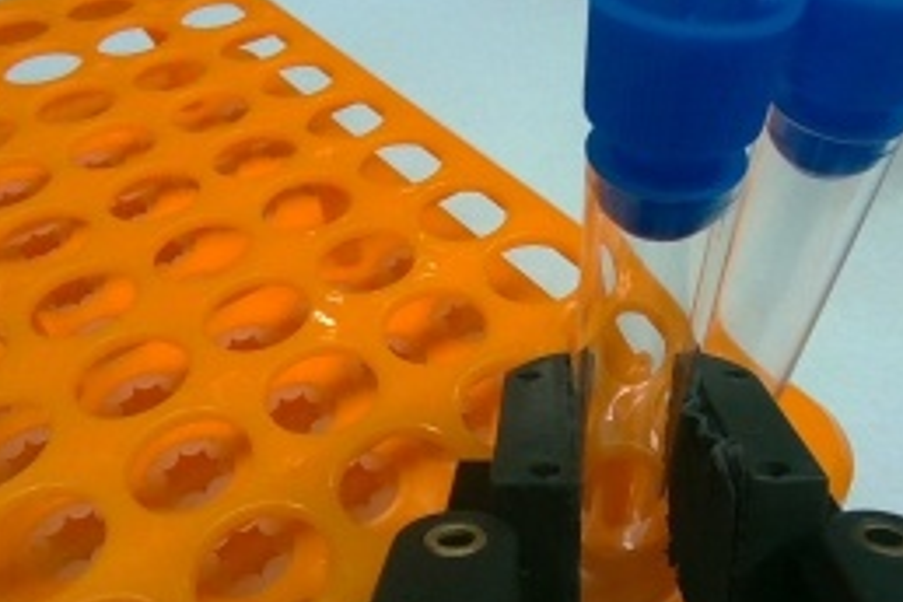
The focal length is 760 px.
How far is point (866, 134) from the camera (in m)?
0.063
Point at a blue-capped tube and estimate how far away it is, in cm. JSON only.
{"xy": [869, 40], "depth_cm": 5.6}
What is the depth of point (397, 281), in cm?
14.1
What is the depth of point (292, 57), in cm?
19.1
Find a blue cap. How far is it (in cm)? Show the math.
Location: (691, 33)
Edges: (586, 108), (764, 108)
Apparent size = 764 - 586 = 178 px
True size: about 1.2 cm
Depth = focal length * true size / apparent size = 760 * 1.2 / 178 = 5.1 cm
